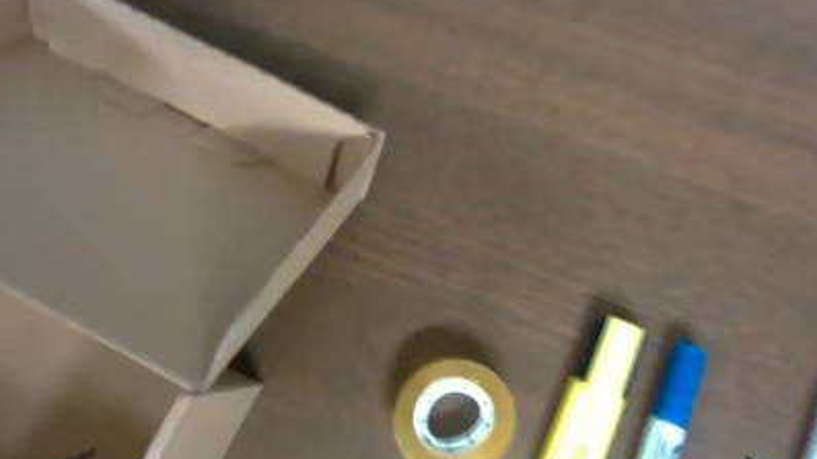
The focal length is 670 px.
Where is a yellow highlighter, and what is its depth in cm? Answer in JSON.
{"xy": [589, 412], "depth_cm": 31.1}
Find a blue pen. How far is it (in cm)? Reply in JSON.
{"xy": [667, 425], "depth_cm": 31.1}
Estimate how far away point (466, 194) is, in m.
0.342
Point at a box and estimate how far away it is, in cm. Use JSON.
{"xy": [64, 192], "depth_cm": 27.5}
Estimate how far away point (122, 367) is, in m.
0.328
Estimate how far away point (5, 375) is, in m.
0.330
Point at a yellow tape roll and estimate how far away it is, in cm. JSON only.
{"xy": [457, 455], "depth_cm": 30.6}
